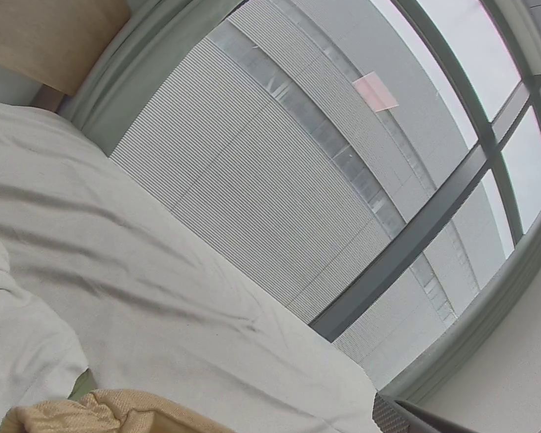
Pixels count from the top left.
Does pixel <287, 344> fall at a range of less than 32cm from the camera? No
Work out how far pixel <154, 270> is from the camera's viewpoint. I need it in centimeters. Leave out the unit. 44.9
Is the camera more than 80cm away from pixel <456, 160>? Yes
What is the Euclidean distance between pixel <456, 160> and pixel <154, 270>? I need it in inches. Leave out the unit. 68.5
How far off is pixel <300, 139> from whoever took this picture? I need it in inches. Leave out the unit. 45.2
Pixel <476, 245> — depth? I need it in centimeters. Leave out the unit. 139.6
